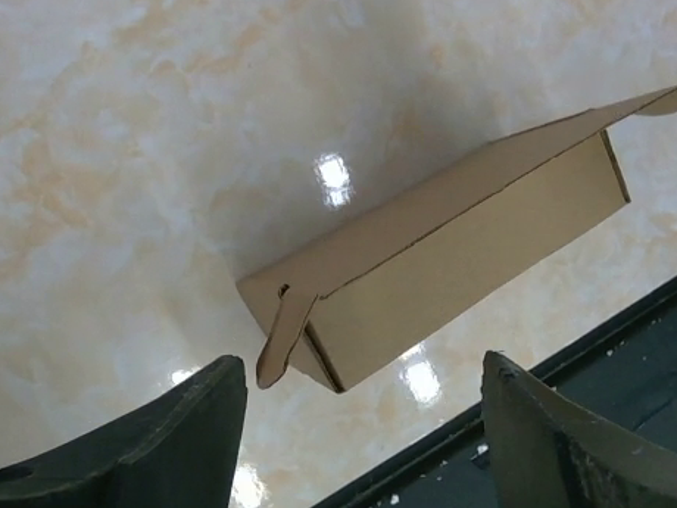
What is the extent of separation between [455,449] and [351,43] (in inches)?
9.94

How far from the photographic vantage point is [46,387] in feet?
0.913

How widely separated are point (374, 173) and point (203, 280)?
0.115 metres

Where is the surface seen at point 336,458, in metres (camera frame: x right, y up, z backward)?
(-0.001, -0.119, -0.328)

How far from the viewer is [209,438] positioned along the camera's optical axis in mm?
113

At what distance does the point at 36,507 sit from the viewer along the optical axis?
5.5cm

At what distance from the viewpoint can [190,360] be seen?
301 millimetres

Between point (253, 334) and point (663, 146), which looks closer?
point (253, 334)

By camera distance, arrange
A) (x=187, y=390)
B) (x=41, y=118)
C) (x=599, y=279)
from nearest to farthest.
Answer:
(x=187, y=390) → (x=41, y=118) → (x=599, y=279)

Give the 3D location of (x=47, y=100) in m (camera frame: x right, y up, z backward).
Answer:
(-0.138, 0.072, -0.282)

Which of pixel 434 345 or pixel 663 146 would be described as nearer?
pixel 434 345

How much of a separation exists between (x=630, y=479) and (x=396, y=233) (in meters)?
0.172

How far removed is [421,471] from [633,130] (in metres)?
0.279

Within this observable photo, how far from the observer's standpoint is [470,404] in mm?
359

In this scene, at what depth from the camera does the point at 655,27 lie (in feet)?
1.359

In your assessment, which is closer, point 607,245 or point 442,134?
point 442,134

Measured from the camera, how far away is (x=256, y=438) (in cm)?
31.2

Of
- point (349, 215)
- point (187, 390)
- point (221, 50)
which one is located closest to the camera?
point (187, 390)

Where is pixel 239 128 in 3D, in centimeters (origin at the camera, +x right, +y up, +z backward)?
(-5.2, 6.6, -31.2)

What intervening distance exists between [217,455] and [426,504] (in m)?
0.265

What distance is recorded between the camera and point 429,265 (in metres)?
0.243

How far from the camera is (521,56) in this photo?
37.4 centimetres

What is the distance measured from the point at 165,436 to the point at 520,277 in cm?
31.8
